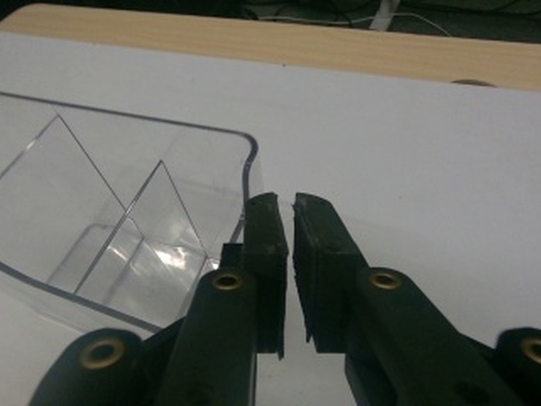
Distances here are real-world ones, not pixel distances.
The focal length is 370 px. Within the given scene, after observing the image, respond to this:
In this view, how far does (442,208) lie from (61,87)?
321 mm

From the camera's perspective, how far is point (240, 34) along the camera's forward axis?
0.377 metres

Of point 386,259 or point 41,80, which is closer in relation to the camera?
point 386,259

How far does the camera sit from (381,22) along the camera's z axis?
1440mm

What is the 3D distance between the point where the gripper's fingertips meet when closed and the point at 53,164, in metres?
0.100

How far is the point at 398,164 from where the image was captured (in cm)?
23.3

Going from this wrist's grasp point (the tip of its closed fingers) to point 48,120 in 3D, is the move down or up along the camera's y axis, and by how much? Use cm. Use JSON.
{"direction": "up", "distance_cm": 4.0}

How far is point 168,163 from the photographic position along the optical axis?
14.3 centimetres

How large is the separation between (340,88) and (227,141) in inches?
7.32

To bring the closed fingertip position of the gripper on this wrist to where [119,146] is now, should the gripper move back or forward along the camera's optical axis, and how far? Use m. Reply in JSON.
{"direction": "forward", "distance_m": 0.032}

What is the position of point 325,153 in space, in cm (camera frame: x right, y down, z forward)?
(3.6, -3.3, 24.4)

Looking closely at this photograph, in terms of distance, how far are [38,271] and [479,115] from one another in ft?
0.970

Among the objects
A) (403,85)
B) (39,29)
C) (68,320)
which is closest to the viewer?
(68,320)

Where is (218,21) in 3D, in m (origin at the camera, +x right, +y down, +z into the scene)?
(-0.057, -0.200, 0.400)

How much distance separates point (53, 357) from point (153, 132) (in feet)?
0.431

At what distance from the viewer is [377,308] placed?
0.064 metres

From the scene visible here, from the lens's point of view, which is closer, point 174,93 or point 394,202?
point 394,202

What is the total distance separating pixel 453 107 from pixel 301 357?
0.647 ft

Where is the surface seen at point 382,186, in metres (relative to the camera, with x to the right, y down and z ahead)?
(0.067, -0.010, 0.224)

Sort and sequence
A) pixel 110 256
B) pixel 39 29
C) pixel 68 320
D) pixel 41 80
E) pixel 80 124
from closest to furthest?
pixel 80 124, pixel 68 320, pixel 110 256, pixel 41 80, pixel 39 29

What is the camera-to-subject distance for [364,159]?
238 millimetres

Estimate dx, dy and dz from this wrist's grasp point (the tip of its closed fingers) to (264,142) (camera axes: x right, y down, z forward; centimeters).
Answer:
(-0.8, -4.8, 14.2)

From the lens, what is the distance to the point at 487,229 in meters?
0.202

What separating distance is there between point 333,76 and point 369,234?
0.143 meters

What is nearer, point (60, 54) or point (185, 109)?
point (185, 109)

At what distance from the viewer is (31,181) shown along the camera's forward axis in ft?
0.449

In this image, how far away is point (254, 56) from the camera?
351 mm
